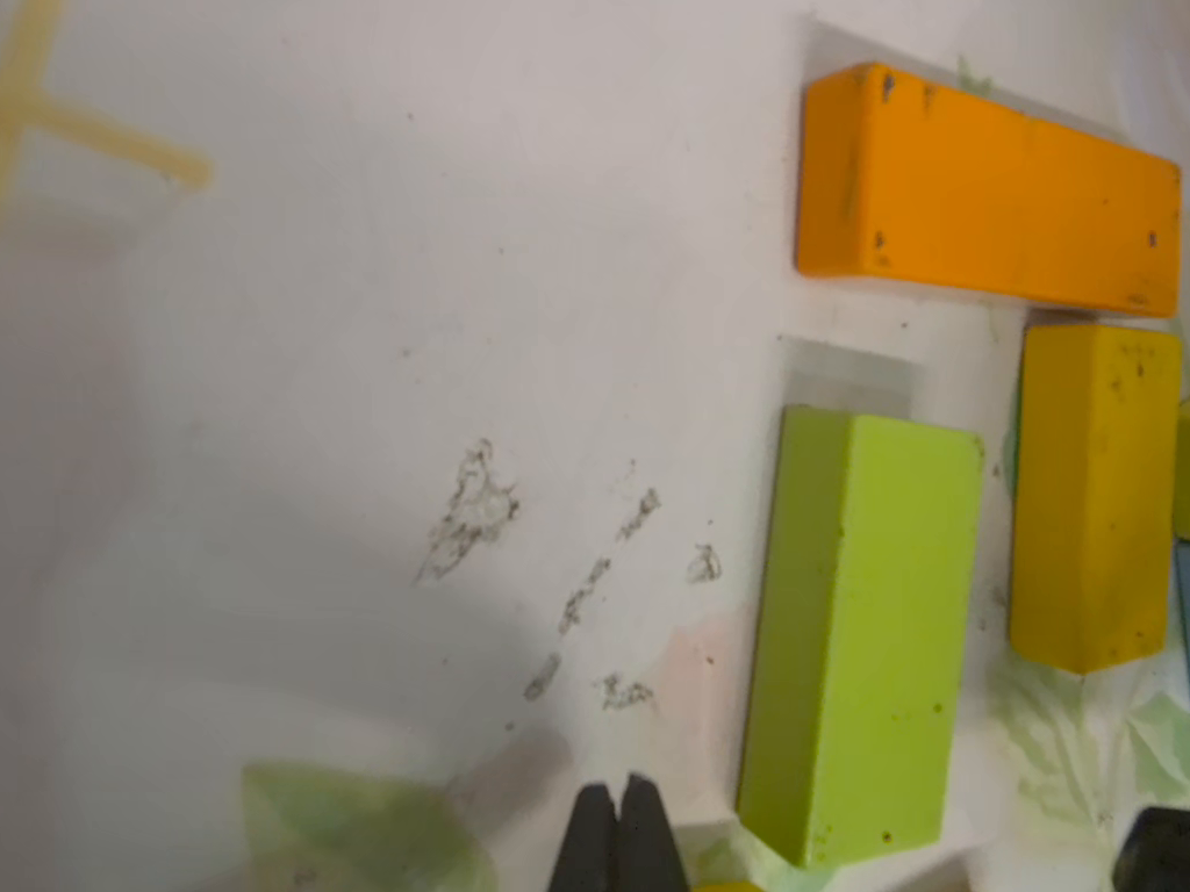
Prompt: Grasp planning: width of the green block seen at [877, 486]? I need it in centimeters. Number only.
Response: 3.3

Prompt: The yellow painted block seen at [1103, 379] and the green block seen at [877, 486]: distance? I need it in centimeters. Number only.
Response: 5.9

Prompt: distance from camera to the yellow painted block seen at [1103, 379]? I need it in centimeters. Number only.
Response: 13.9

